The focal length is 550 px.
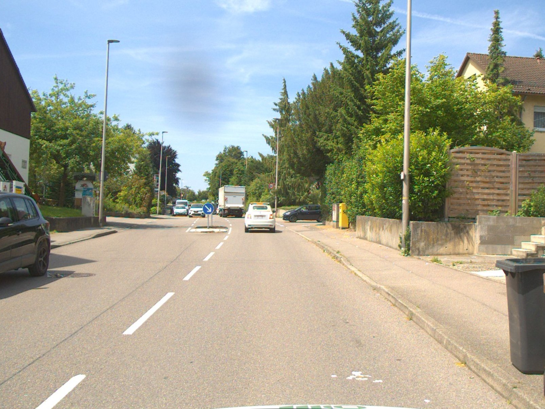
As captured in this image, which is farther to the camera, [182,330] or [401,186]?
[401,186]

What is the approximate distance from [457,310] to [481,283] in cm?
274

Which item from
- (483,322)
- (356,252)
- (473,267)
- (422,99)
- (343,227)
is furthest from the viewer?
(343,227)

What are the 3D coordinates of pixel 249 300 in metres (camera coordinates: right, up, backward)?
(-0.36, -1.43, -8.60)

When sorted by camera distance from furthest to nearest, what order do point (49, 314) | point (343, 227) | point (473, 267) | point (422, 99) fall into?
point (343, 227) → point (422, 99) → point (473, 267) → point (49, 314)

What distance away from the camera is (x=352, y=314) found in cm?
746

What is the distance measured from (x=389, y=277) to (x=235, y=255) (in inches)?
252

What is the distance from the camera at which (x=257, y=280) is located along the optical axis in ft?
35.4

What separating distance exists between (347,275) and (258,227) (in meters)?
17.8

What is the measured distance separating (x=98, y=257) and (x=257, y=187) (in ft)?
193

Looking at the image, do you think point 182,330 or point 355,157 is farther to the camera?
point 355,157

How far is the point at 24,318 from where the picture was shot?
7.34 metres

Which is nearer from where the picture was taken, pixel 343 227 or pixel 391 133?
pixel 391 133

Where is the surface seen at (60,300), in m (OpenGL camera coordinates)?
(-3.26, -1.41, -8.63)

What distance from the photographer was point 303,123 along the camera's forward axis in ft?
111

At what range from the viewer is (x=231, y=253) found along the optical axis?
55.0ft

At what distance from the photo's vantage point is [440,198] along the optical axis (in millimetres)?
15012

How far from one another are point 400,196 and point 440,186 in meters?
1.35

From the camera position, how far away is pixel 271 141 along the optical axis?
65158 mm

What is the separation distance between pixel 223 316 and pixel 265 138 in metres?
58.8

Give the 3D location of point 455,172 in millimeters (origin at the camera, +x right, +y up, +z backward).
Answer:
(5135, 852, -15278)

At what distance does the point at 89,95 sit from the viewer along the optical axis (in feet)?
108

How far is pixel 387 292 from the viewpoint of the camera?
29.3 feet
